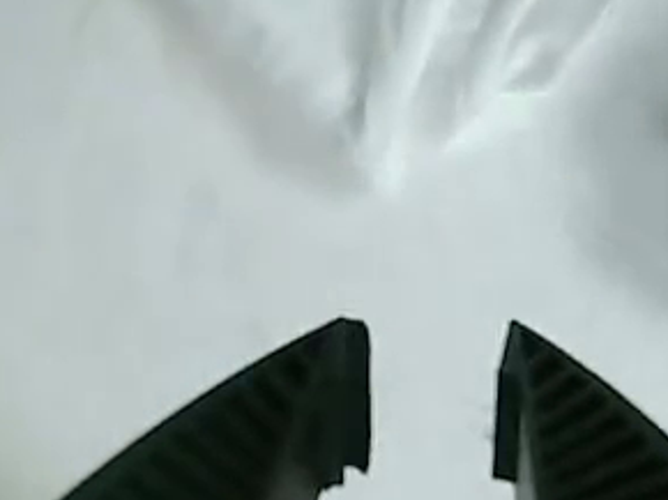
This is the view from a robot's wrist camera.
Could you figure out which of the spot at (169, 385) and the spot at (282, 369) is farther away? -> spot at (169, 385)
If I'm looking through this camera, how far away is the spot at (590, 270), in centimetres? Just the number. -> 30.0
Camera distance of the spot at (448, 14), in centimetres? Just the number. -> 28.9
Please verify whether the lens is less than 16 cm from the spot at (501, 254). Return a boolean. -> False
